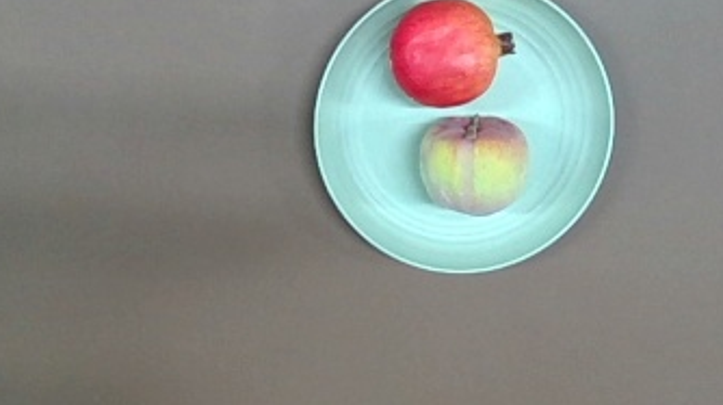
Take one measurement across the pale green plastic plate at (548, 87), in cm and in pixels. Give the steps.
Physical size ≈ 22.4 cm
Edges: (314, 124), (613, 124)
Size in the image = 613 - 314 = 299 px
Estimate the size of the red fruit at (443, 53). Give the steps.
Physical size ≈ 7.6 cm
Edges: (407, 93), (483, 11)
Size in the image = √((483 - 407)² + (93 - 11)²) = 112 px
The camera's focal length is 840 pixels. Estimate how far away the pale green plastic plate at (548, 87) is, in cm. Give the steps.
Depth = focal length · physical size / size in the image = 840 · 22.4 / 299 = 62.9 cm
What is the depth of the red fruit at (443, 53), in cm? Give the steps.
Depth = focal length · physical size / size in the image = 840 · 7.6 / 112 = 57.0 cm
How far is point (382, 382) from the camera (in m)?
0.68
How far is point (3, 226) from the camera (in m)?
0.65
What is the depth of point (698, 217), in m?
0.66
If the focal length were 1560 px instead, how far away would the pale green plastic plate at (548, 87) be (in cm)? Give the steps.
Depth = focal length · physical size / size in the image = 1560 · 22.4 / 299 = 116.9 cm
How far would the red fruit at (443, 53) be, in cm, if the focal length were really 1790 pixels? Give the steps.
Depth = focal length · physical size / size in the image = 1790 · 7.6 / 112 = 121.5 cm
